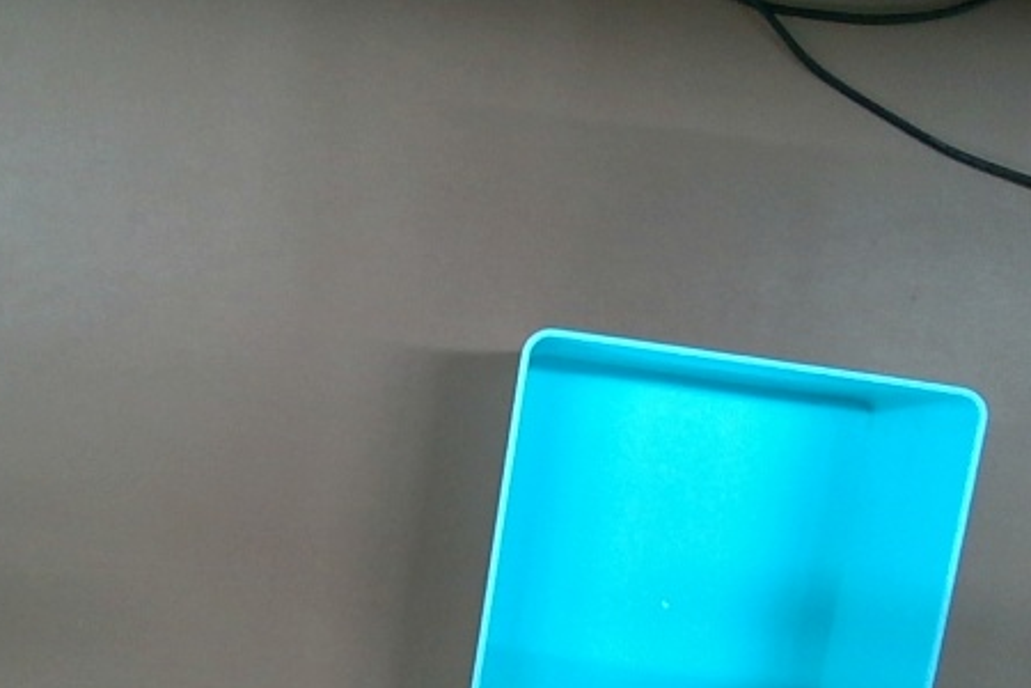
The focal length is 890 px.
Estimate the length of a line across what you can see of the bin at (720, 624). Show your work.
Physical size ≈ 25.0 cm
Edges: (483, 613), (934, 683)
Size in pixels = √((934 − 483)² + (683 − 613)²) = 456 px
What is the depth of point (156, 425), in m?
0.556
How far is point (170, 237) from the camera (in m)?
0.546
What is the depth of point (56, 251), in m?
0.549
